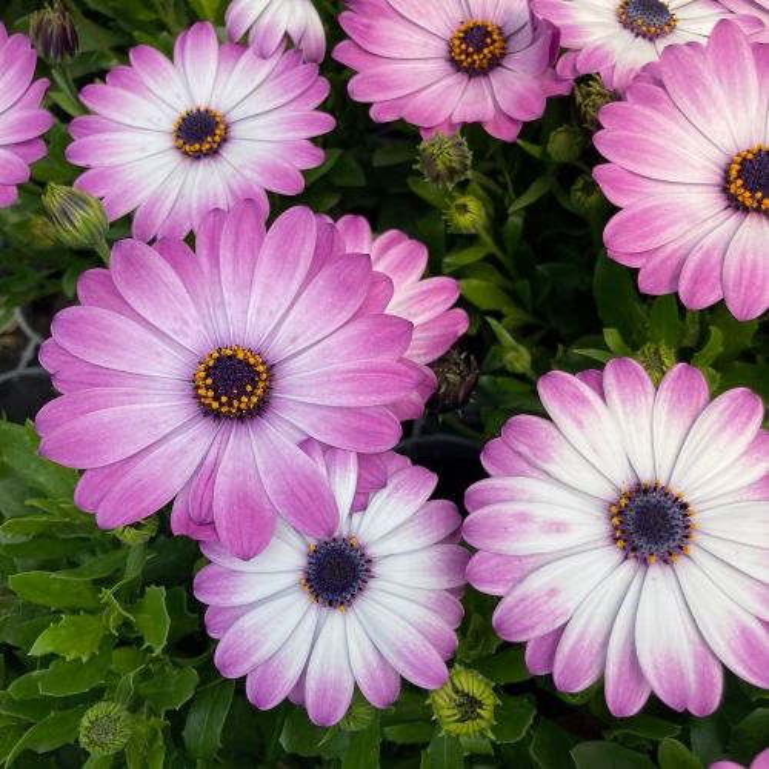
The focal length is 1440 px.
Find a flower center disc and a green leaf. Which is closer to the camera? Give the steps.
Flower center disc: at (652, 523), depth ≈ 24.2 cm
Green leaf: at (54, 591), depth ≈ 27.1 cm
Comparison: 24.2 < 27.1
Closer to the camera: flower center disc
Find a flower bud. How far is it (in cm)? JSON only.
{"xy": [76, 217], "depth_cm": 27.0}
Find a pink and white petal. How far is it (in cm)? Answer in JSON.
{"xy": [329, 672], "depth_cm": 24.9}
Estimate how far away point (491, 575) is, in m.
0.24
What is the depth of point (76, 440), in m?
0.24
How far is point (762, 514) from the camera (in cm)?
24.1
